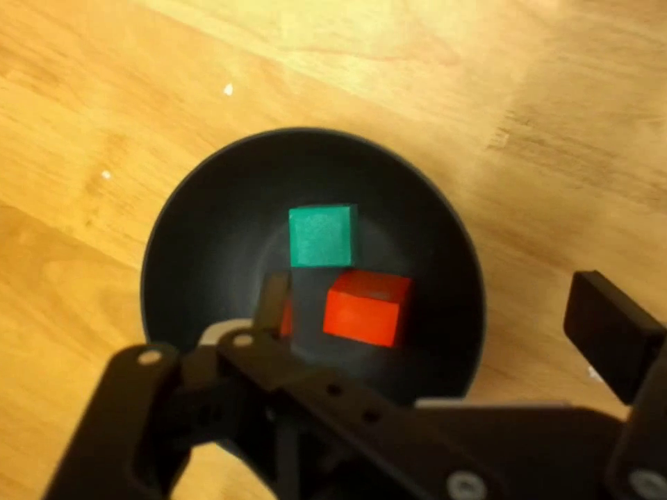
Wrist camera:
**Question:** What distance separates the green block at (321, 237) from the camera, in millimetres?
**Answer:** Approximately 272 mm

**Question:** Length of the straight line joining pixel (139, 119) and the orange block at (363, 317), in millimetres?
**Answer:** Approximately 195 mm

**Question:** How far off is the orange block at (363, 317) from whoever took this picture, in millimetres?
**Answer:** Approximately 255 mm

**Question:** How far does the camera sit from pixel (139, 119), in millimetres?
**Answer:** Approximately 327 mm

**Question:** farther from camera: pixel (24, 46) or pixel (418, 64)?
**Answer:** Pixel (24, 46)

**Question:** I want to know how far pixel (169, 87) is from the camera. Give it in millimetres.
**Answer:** Approximately 319 mm

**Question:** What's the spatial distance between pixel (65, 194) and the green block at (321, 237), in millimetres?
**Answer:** Approximately 192 mm

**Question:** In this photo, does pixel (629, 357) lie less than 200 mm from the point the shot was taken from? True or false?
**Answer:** True

